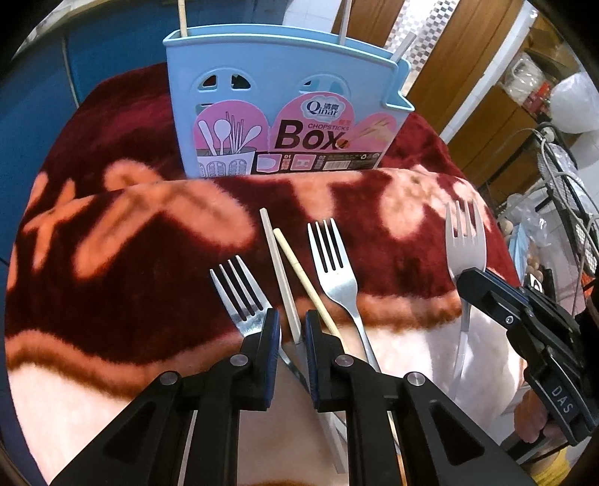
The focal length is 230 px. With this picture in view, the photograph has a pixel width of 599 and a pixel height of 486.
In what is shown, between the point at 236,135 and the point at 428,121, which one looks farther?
the point at 428,121

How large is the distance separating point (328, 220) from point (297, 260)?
0.042 metres

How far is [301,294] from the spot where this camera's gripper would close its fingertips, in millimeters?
14

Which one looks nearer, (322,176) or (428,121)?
(322,176)

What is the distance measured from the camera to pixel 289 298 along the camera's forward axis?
13.1cm

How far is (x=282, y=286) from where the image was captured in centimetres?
13.4

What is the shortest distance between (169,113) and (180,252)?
6.88 inches

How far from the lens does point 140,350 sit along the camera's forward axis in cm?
10.4

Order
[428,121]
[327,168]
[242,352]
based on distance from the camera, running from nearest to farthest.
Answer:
[242,352], [327,168], [428,121]

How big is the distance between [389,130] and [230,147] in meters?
0.132

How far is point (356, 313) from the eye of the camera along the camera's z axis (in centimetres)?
13.8

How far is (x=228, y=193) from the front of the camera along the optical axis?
0.518ft

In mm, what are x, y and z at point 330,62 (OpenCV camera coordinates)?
(21, -113, 99)

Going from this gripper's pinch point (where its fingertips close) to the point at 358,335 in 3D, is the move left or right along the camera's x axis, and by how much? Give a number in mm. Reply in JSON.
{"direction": "right", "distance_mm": 40}

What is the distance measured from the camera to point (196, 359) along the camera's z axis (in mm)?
111

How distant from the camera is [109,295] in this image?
0.362 ft

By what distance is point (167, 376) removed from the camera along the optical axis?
0.064m

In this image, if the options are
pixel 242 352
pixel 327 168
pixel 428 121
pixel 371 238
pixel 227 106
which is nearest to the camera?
pixel 242 352

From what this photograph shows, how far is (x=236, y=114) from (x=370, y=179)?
130mm

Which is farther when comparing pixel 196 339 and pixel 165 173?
pixel 165 173

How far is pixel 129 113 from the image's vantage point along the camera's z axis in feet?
0.593

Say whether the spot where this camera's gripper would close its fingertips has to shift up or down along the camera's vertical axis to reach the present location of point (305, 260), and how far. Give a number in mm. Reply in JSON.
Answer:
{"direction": "up", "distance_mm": 32}

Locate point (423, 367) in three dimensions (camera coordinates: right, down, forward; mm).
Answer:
(92, 80, 132)

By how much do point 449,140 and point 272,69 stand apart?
149.4cm

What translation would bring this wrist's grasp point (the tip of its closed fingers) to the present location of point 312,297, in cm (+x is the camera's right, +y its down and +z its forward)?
(1.1, -1.1, 0.3)

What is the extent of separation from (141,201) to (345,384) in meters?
0.170

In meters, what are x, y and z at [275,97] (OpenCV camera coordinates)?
(-0.012, -0.096, 0.117)
